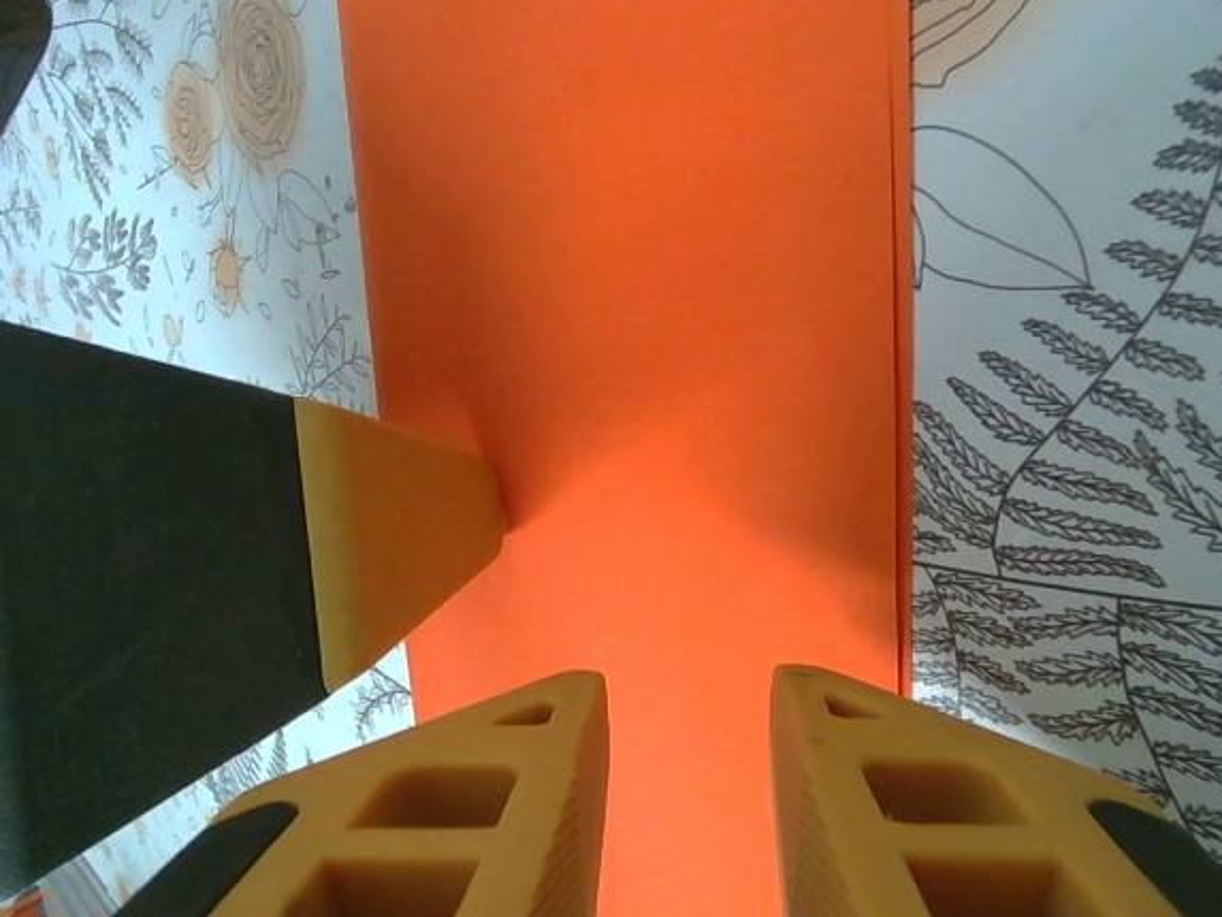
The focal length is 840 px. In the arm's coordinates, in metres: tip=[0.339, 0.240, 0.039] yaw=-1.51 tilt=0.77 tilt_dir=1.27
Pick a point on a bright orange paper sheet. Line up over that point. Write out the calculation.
Bright orange paper sheet: at (632, 158)
Where the gripper would land: (807, 635)
Gap right in the image ≈ -0.028 m
Gap up in the image ≈ 0.062 m
Image right, in the arm's axes = (cos(yaw), sin(yaw)) = (cos(-1.51), sin(-1.51)) = (0.061, -0.998)
Image up, in the arm's axes = (-sin(yaw), cos(yaw)) = (0.998, 0.061)
Move = gap right × image right + gap up × image up = -0.028 × (0.061, -0.998) + 0.062 × (0.998, 0.061) = (0.060, 0.032) m
Target = tip + move = (0.339, 0.240) + (0.060, 0.032) = (0.399, 0.272) m
Distance to move = √(0.060² + 0.032²) = 0.068 m
Lined up before moving (within 0.02 m)? 0.068 ≥ 0.02, so no
